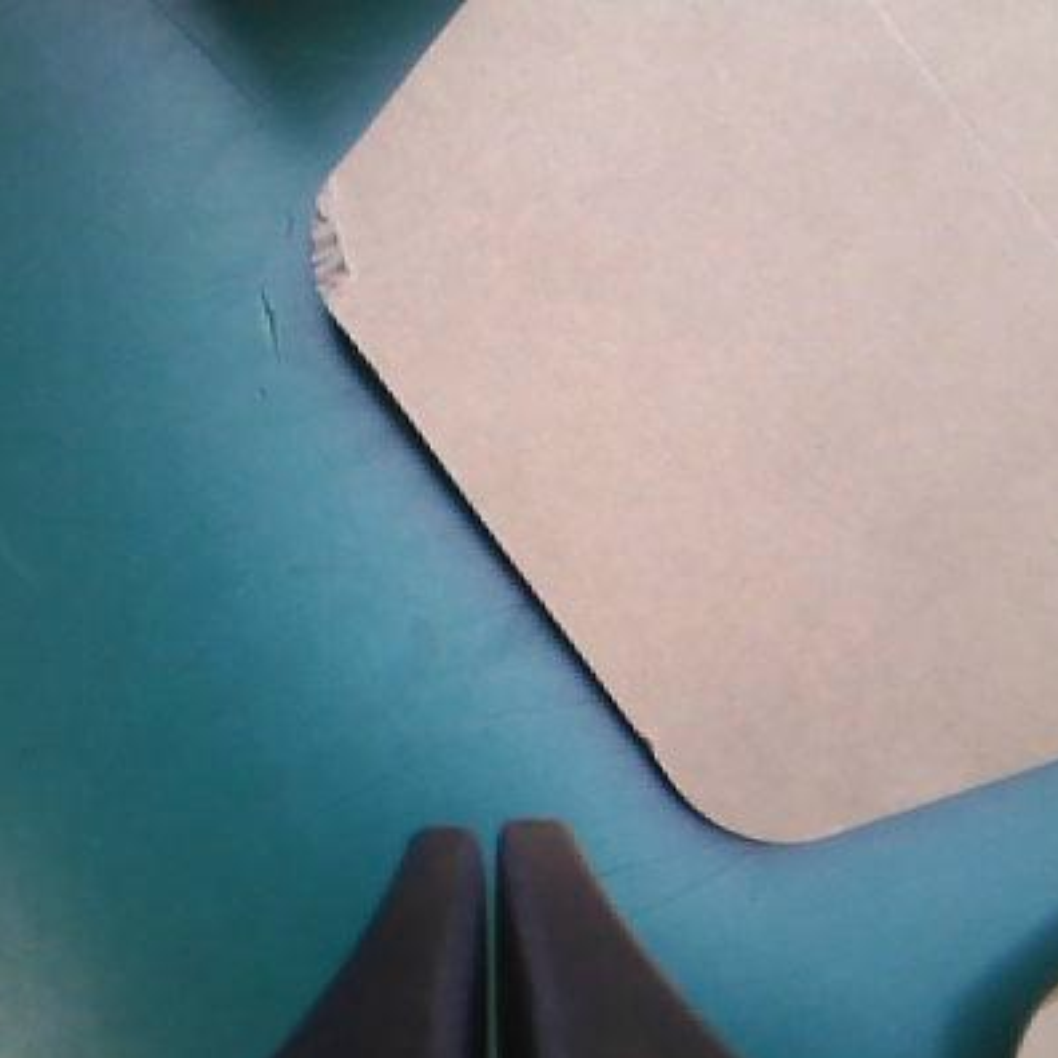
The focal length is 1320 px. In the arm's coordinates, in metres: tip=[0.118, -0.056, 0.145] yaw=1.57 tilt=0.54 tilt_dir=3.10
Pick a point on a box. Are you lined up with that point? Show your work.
Box: at (837, 404)
Going straight down, the gripper lands at: (479, 881)
Gap right in the image ~ 0.059 m
Gap up in the image ~ 0.072 m
Image right, in the arm's axes = (cos(yaw), sin(yaw)) = (cos(1.57), sin(1.57)) = (0.001, 1.000)
Image up, in the arm's axes = (-sin(yaw), cos(yaw)) = (-1.000, 0.001)
Move = gap right * image right + gap up * image up = 0.059 * (0.001, 1.000) + 0.072 * (-1.000, 0.001) = (-0.072, 0.059) m
Target = tip + move = (0.118, -0.056) + (-0.072, 0.059) = (0.046, 0.003) m
Length of the move = sqrt((-0.072)**2 + 0.059**2) = 0.093 m
Lined up (within 0.02 m)? 0.093 >= 0.02, so no
